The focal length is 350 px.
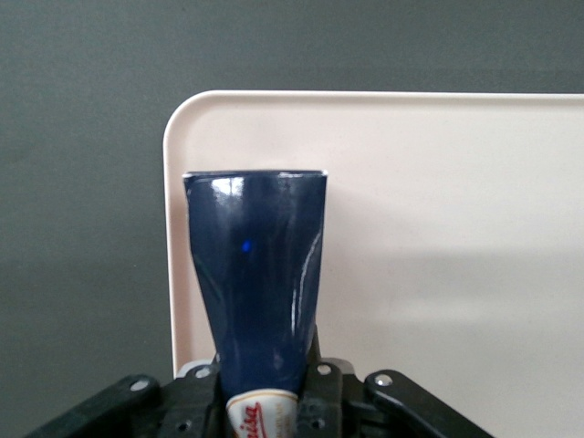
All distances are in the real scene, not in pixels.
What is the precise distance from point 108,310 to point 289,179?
197 mm

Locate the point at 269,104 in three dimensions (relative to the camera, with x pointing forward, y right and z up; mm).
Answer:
(222, -16, 75)

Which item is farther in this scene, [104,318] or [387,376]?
[104,318]

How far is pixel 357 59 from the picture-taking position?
22.3 centimetres

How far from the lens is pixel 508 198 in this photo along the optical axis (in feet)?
0.77

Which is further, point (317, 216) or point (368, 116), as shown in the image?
point (368, 116)

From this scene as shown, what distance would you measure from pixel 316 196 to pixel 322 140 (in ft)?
0.43

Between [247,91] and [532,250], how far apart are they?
217mm

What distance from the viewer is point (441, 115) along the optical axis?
0.748 ft

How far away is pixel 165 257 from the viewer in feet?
0.76

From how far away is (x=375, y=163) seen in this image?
0.753 ft

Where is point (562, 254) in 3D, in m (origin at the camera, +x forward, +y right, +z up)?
(0.241, 0.184, -0.021)

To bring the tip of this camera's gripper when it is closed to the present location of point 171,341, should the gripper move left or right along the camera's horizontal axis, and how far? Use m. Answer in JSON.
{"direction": "left", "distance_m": 0.071}

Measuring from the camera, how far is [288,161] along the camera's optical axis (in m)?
0.23

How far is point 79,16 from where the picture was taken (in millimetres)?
214

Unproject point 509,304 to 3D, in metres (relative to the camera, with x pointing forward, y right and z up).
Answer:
(0.243, 0.149, -0.056)

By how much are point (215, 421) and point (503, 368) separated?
23.0cm

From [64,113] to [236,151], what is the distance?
11.0 cm

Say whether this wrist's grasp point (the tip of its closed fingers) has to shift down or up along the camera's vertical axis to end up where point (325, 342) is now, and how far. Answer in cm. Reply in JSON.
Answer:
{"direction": "down", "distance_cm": 2.9}

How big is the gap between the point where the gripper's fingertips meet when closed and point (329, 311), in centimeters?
8.5

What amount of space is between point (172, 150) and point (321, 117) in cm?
9.6

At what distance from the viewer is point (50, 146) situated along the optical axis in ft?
0.73

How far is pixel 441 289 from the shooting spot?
0.789 ft

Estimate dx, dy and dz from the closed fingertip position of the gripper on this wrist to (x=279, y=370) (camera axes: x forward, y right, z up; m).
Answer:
(-0.061, 0.008, 0.010)
